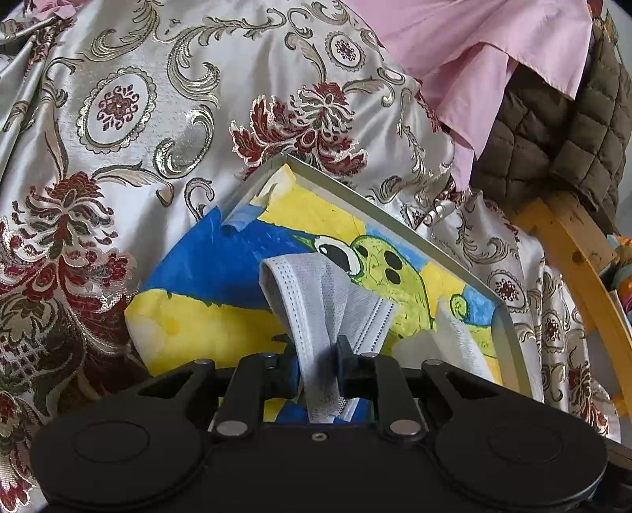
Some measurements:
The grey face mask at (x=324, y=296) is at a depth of 14 cm.
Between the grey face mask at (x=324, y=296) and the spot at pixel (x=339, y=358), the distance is 4 cm.
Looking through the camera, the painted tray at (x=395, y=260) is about 32 cm away.
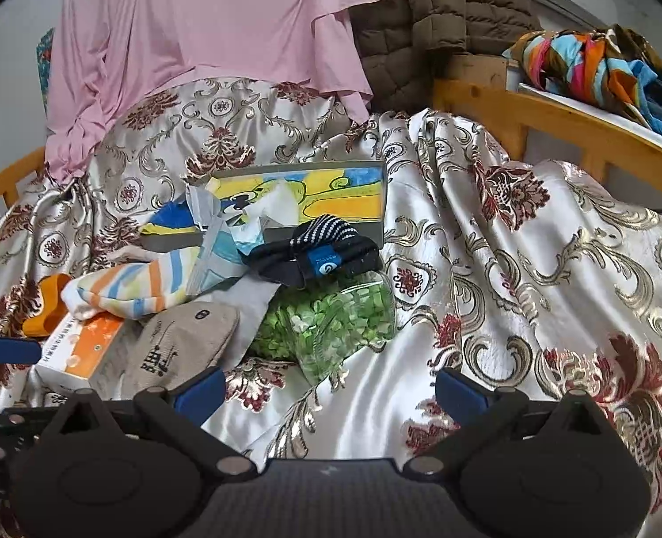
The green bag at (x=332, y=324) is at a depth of 25 cm.
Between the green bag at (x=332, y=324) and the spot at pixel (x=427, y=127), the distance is 49 cm.
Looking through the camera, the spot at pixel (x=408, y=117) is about 68 cm away.
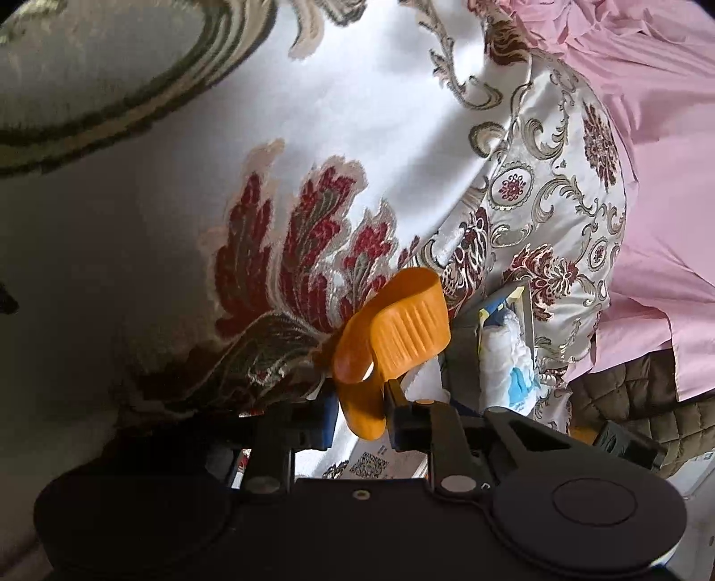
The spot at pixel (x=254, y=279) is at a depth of 8 cm.
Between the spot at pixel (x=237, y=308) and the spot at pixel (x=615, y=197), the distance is 68 cm.
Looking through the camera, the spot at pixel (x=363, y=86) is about 9 cm away.
